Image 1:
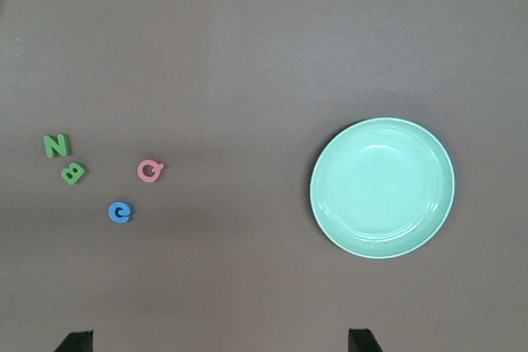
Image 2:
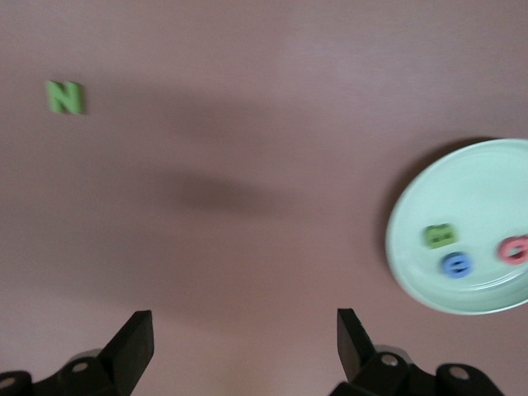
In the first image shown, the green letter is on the left.
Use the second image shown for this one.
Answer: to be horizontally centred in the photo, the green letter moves left.
